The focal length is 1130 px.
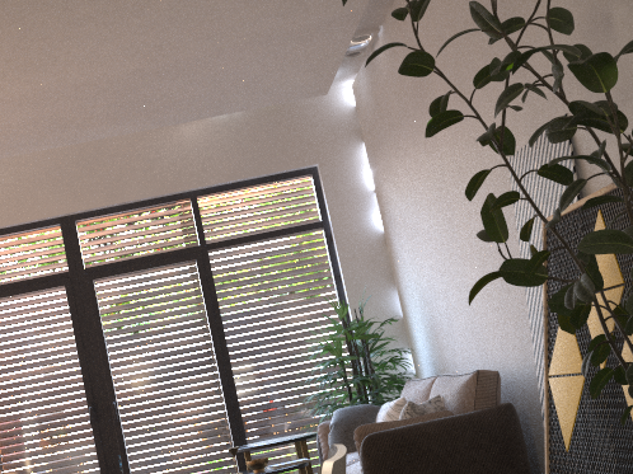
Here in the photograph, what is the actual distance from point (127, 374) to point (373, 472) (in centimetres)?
392

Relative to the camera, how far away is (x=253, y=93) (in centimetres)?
921

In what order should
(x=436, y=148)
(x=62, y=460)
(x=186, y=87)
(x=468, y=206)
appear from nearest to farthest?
(x=468, y=206) → (x=436, y=148) → (x=186, y=87) → (x=62, y=460)

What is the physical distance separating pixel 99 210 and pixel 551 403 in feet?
17.5

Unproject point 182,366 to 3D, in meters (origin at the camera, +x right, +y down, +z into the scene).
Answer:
(-1.18, 1.14, 9.82)

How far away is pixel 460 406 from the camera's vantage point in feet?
21.9

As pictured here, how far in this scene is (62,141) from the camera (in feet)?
30.6

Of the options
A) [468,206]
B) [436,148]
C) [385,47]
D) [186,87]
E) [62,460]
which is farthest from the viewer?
[62,460]

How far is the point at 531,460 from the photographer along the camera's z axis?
7.01 meters

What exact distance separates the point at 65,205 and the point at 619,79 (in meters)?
6.03

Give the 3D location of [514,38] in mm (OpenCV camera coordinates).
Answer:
(993, -1004, 5920)

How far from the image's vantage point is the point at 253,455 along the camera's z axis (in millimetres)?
9777

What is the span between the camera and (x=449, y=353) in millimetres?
8547

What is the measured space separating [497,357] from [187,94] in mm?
3222

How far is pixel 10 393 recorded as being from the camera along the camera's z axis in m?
9.62

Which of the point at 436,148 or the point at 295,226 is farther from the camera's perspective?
the point at 295,226

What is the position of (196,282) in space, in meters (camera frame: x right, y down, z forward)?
(-1.07, 0.41, 9.95)

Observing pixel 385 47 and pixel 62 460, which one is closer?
pixel 385 47

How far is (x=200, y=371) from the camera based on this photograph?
32.3 feet

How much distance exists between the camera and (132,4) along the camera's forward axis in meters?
6.63

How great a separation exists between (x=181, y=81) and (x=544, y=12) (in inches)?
142

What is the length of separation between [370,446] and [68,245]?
14.3 feet

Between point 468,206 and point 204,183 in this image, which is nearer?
point 468,206
